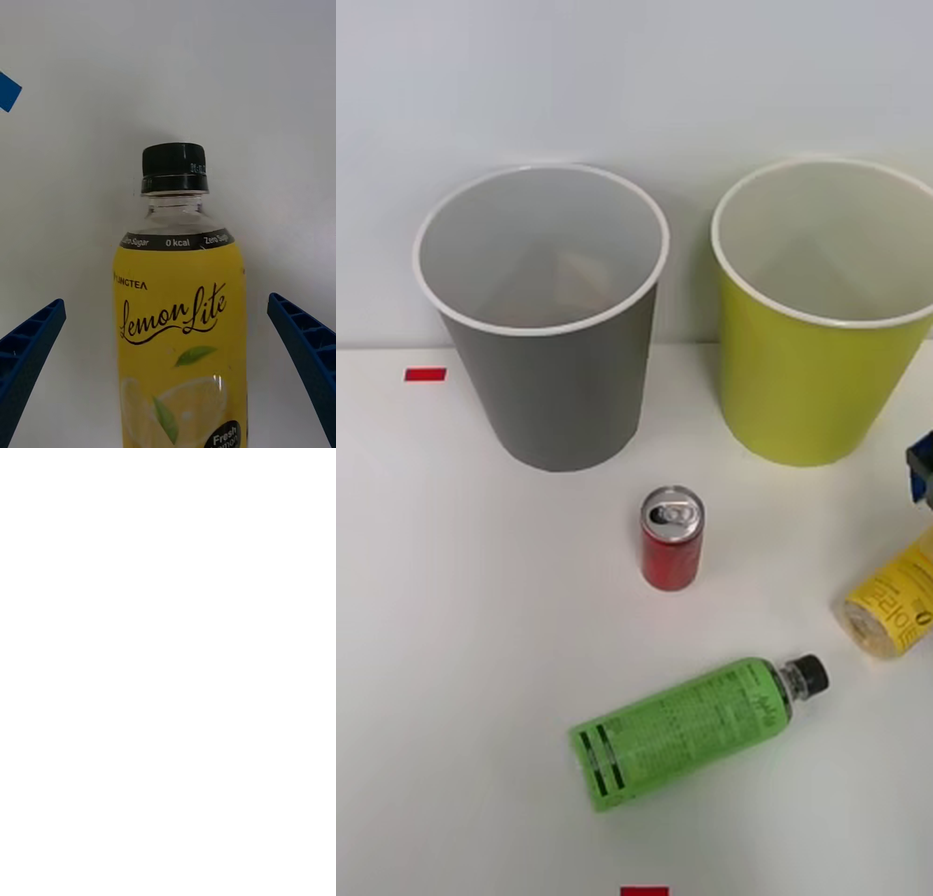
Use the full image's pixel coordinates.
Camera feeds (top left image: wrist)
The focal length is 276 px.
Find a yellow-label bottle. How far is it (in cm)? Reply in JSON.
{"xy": [179, 329], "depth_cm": 10.7}
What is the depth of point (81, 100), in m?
0.172
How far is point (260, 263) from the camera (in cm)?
16.3
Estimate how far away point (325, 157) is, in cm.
15.3
